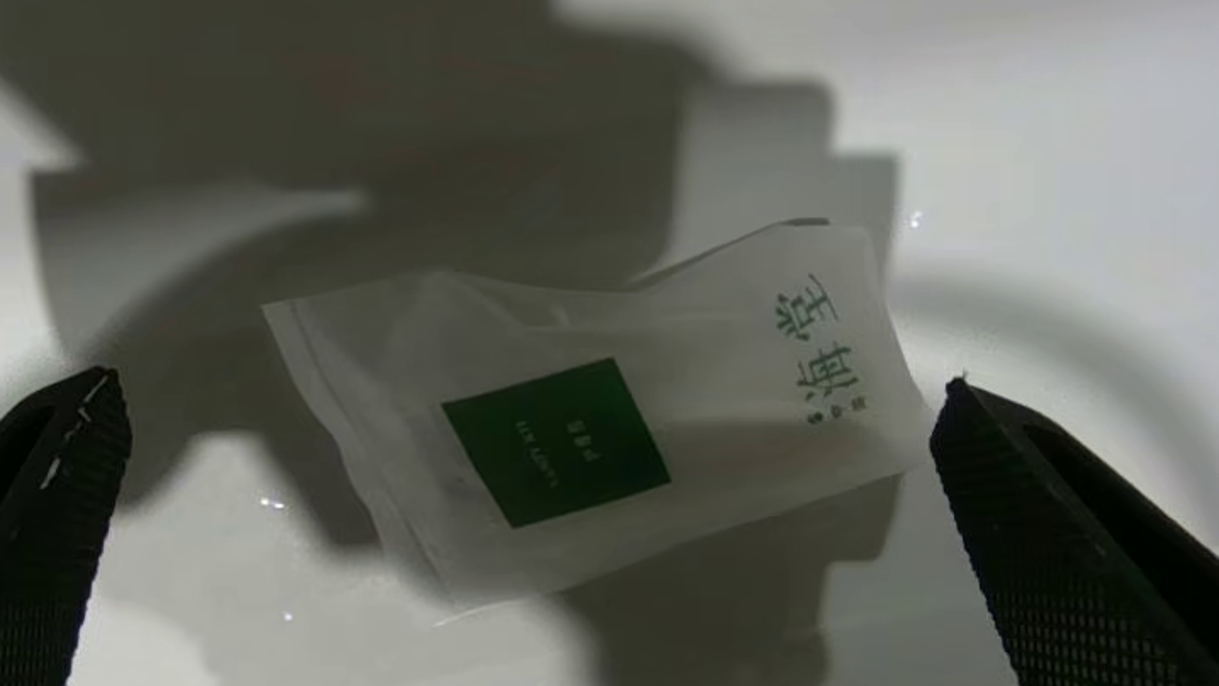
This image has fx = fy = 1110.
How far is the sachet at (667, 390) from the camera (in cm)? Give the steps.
True size ≈ 8.9 cm
Edge pixels: (345, 462), (898, 340)
Apparent size = √((898 − 345)² + (462 − 340)²) = 566 px
Distance from the camera = focal length × true size / apparent size = 1110 × 8.9 / 566 = 17.5 cm
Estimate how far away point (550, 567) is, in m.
0.191
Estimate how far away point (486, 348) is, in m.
0.165
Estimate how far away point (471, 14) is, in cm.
16.4
